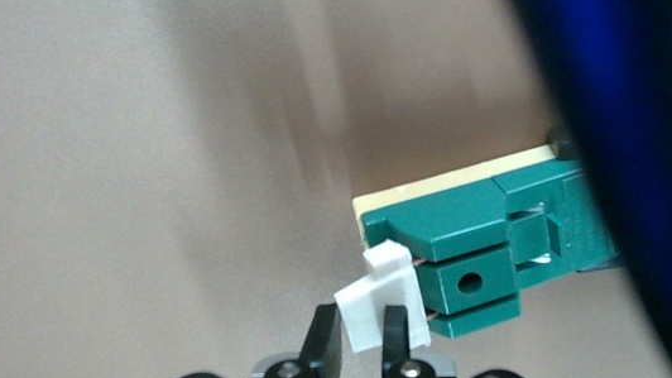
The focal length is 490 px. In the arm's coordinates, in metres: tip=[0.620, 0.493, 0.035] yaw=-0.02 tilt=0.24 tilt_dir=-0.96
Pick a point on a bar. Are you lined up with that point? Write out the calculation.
Bar: pixel (385, 298)
Spot straight below the gripper: (361, 339)
Error right in the picture ~ 0.009 m
Error up in the picture ~ 0.016 m
Picture right, in the arm's axes = (cos(yaw), sin(yaw)) = (cos(-0.02), sin(-0.02)) = (1.000, -0.020)
Picture up, in the arm's axes = (-sin(yaw), cos(yaw)) = (0.020, 1.000)
Move = error right * picture right + error up * picture up = 0.009 * (1.000, -0.020) + 0.016 * (0.020, 1.000) = (0.009, 0.016) m
Goal = tip + move = (0.620, 0.493) + (0.009, 0.016) = (0.629, 0.509) m
Length of the move = sqrt(0.009**2 + 0.016**2) = 0.018 m
Lined up (within 0.02 m)? 0.018 < 0.02, so yes
